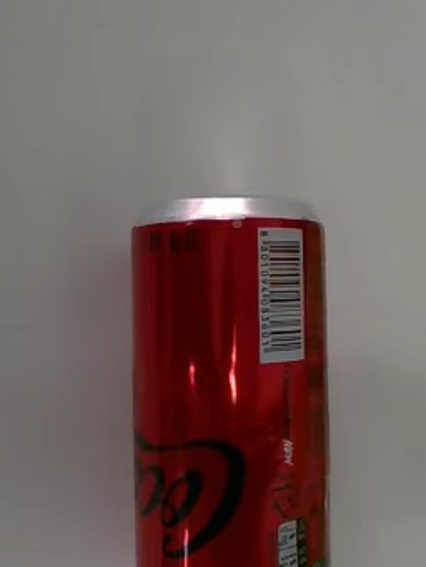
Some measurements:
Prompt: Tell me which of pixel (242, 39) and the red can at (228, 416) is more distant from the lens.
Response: pixel (242, 39)

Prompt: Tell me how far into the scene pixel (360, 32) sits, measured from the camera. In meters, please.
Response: 0.224 meters

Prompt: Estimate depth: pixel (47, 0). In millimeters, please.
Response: 195 millimeters

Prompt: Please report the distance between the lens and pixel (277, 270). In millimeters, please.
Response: 156 millimeters

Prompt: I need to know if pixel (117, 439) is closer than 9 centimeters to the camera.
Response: no

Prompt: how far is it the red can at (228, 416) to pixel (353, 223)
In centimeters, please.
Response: 9.6 centimeters

